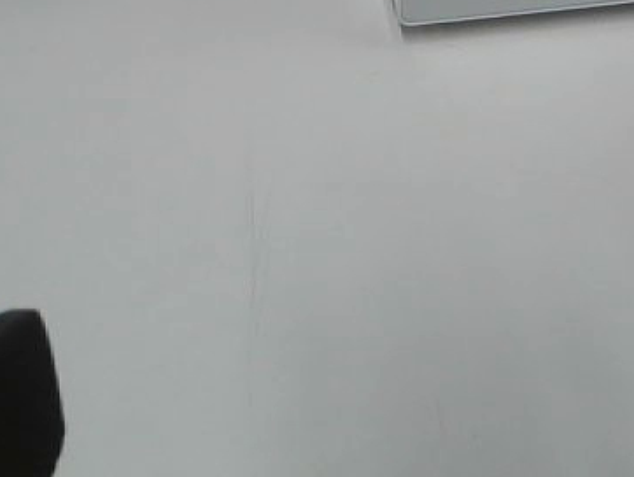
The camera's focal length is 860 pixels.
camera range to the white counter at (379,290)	43.8cm
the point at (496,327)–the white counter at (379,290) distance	6.1cm
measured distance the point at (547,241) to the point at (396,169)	9.5cm
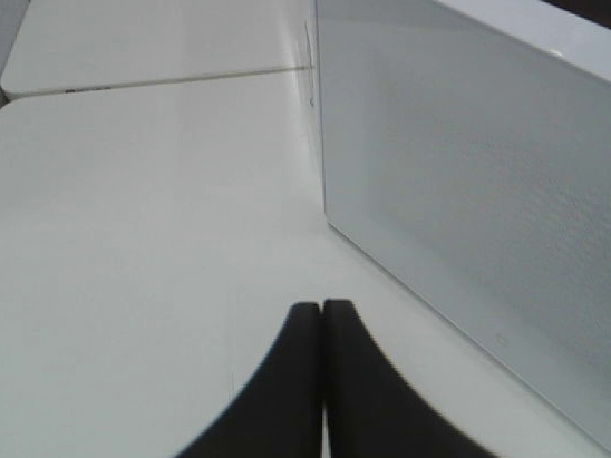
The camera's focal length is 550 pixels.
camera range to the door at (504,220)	30.6cm
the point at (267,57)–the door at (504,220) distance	45.8cm
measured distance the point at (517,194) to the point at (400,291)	18.7cm
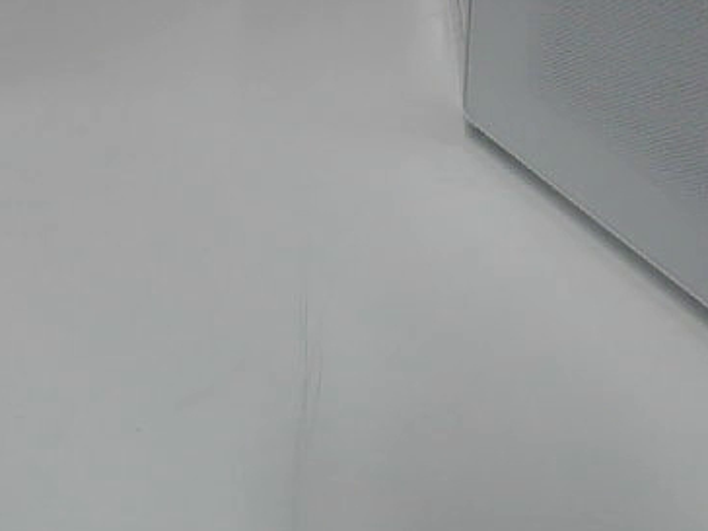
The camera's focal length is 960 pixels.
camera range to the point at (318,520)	39.4cm
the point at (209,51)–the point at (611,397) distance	35.0cm
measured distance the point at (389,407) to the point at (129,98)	28.2cm
